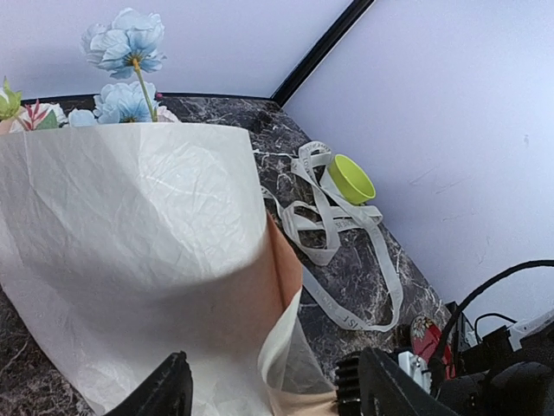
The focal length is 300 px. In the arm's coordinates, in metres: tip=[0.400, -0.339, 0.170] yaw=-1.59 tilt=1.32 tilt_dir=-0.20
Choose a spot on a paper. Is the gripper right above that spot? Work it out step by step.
Paper: at (147, 235)
Going straight down, the gripper lands at: (155, 408)
Error right in the image ≈ -0.052 m
Error up in the image ≈ 0.060 m
Image right, in the arm's axes = (cos(yaw), sin(yaw)) = (cos(-1.59), sin(-1.59)) = (-0.019, -1.000)
Image up, in the arm's axes = (-sin(yaw), cos(yaw)) = (1.000, -0.019)
Move = error right · image right + error up · image up = -0.052 · (-0.019, -1.000) + 0.060 · (1.000, -0.019) = (0.061, 0.051) m
New position = tip + move = (0.400, -0.339) + (0.061, 0.051) = (0.461, -0.288) m
Length of the move = √(0.061² + 0.051²) = 0.080 m
Lined up (within 0.02 m)? 0.080 ≥ 0.02, so no
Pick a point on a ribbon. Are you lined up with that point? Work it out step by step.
Ribbon: at (330, 227)
Going straight down, the gripper lands at: (155, 408)
Error right in the image ≈ 0.208 m
Error up in the image ≈ 0.298 m
Image right, in the arm's axes = (cos(yaw), sin(yaw)) = (cos(-1.59), sin(-1.59)) = (-0.019, -1.000)
Image up, in the arm's axes = (-sin(yaw), cos(yaw)) = (1.000, -0.019)
Move = error right · image right + error up · image up = 0.208 · (-0.019, -1.000) + 0.298 · (1.000, -0.019) = (0.294, -0.214) m
New position = tip + move = (0.400, -0.339) + (0.294, -0.214) = (0.694, -0.553) m
Length of the move = √(0.294² + (-0.214)²) = 0.364 m
Lined up (within 0.02 m)? 0.364 ≥ 0.02, so no
